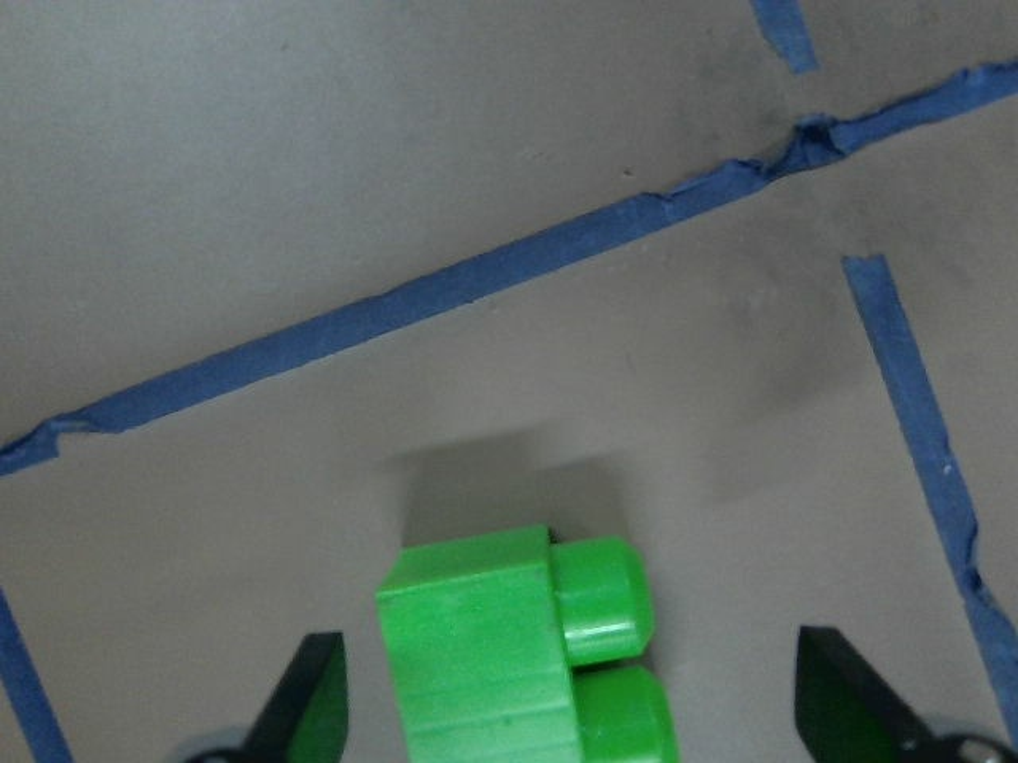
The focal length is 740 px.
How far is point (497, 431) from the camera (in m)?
0.19
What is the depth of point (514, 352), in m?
0.19
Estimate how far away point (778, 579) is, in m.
0.19
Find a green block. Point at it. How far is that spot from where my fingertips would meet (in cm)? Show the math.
Where the fingertips would meet: at (566, 647), depth ≈ 16.0 cm
Green block: at (489, 619), depth ≈ 15.6 cm
Ahead = object depth − fingertip depth = 15.6 − 16.0 = -0.4 cm
Right of the fingertips ≈ -1.7 cm
Down from the fingertips ≈ -0.7 cm
Total distance = √(ahead² + right² + down²) = √((-0.4)² + (-1.7)² + (-0.7)²) = 1.9 cm
